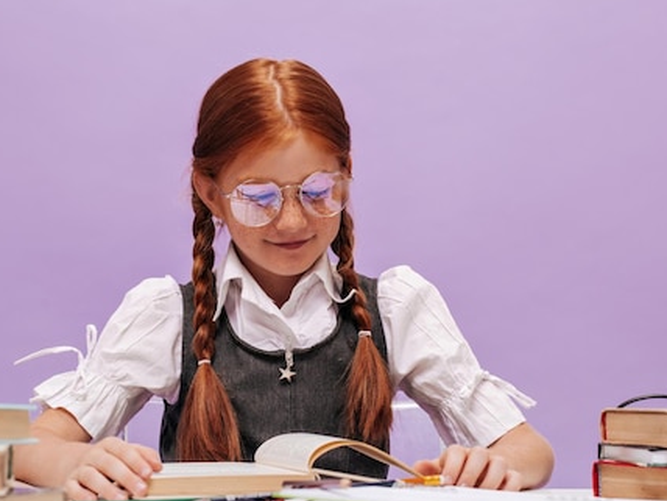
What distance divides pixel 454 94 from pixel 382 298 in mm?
933

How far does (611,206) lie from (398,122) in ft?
1.52

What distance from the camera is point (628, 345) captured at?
2.37m

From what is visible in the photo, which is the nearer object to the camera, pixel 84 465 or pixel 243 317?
pixel 84 465

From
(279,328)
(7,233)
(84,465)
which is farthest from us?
(7,233)

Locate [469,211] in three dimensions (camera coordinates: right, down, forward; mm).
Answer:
(273, -78, 2396)

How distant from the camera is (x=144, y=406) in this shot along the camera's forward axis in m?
1.58

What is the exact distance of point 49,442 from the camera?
127cm

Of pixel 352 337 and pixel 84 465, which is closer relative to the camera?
pixel 84 465

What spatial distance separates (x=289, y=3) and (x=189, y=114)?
31cm

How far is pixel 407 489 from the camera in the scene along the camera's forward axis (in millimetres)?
818

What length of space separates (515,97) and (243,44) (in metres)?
0.57

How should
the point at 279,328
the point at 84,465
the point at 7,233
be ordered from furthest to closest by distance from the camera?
the point at 7,233 > the point at 279,328 > the point at 84,465

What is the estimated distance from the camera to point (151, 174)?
2.28m

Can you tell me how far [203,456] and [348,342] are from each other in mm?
250

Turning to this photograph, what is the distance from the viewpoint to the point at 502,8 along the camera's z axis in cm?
247

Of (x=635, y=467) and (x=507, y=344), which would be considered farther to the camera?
(x=507, y=344)

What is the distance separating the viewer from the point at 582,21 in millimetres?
2486

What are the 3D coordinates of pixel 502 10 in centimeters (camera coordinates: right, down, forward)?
(35, -50, 247)

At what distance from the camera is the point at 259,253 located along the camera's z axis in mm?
1471

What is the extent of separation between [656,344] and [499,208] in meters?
0.41

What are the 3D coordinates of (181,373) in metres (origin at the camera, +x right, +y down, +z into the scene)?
(-0.20, 0.16, 1.55)

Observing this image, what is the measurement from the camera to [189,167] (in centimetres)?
161
